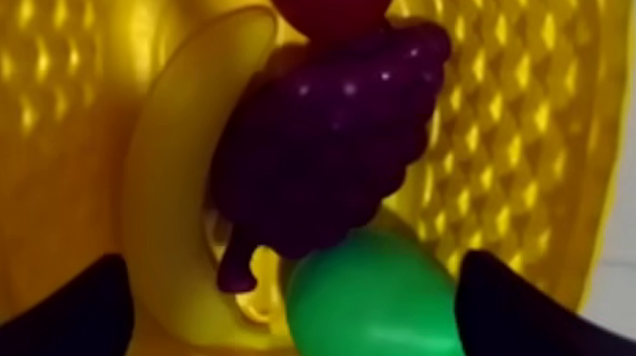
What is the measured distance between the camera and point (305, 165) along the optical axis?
0.183 m

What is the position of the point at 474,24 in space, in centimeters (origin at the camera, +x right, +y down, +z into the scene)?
(6.3, -6.2, 20.3)

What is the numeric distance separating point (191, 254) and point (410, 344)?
91 mm

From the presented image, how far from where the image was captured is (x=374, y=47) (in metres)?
0.190

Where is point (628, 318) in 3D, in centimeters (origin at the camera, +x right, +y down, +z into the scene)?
(22.2, 10.3, 32.7)

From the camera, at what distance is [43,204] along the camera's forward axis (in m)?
0.133

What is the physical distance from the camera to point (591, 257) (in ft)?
0.554

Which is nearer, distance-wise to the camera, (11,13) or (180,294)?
(11,13)

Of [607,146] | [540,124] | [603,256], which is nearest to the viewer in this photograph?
[607,146]

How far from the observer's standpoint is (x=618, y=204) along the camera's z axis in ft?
0.949

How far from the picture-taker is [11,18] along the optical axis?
4.17 inches

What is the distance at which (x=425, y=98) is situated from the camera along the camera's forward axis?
19.6cm

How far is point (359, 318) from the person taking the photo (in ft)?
0.644

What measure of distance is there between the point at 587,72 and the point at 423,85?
0.203 ft

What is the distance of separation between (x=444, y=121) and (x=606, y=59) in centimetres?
8.5

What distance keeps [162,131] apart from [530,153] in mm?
136

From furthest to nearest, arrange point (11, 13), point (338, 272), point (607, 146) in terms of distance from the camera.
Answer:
point (338, 272)
point (607, 146)
point (11, 13)

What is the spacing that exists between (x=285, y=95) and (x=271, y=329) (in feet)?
0.359

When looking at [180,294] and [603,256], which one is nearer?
[180,294]

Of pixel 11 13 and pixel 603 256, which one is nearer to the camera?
pixel 11 13

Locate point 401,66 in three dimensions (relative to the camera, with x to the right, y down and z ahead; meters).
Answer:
(0.031, -0.041, 0.191)

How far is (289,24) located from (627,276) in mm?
279

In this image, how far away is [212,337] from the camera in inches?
8.59
